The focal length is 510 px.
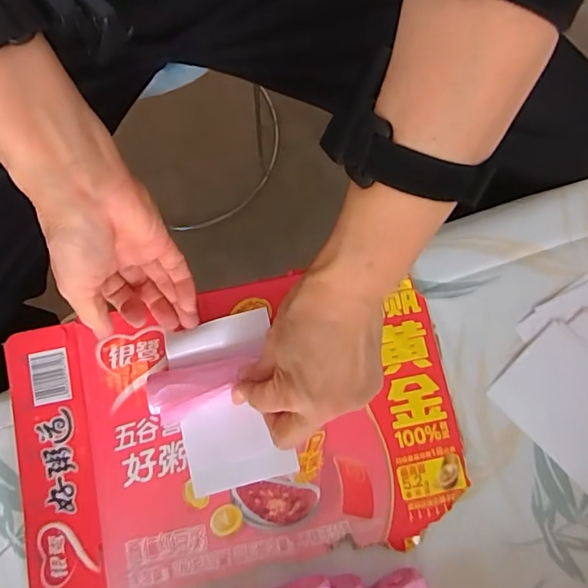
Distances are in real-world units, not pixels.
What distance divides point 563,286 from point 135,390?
34.7cm

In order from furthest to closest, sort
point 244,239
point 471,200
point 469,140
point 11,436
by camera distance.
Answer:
point 244,239
point 11,436
point 471,200
point 469,140

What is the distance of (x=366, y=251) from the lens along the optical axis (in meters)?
0.272

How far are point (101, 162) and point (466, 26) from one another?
0.194 m

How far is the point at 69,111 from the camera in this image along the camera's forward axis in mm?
262

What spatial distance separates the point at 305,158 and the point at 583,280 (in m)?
0.530

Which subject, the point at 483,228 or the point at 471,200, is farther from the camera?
the point at 483,228

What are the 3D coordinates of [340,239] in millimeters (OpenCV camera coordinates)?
(25, -30, 276)

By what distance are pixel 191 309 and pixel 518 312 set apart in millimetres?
258

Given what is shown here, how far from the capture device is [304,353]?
298 mm

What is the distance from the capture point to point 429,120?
228 mm

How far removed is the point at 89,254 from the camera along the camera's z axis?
0.285 m

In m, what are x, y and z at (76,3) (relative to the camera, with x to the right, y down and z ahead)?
(-0.117, -0.156, 0.259)

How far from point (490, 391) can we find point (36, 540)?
0.350 metres

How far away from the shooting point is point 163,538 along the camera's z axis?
0.374 meters

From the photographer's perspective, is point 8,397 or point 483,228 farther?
point 483,228

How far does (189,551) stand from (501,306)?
0.981 feet

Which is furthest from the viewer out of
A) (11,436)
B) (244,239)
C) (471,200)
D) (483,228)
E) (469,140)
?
(244,239)

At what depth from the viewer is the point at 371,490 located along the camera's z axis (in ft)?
1.268

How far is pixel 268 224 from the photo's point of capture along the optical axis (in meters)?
0.847

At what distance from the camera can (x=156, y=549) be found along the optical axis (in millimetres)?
372

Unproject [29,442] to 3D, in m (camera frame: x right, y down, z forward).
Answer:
(-0.195, 0.108, 0.375)
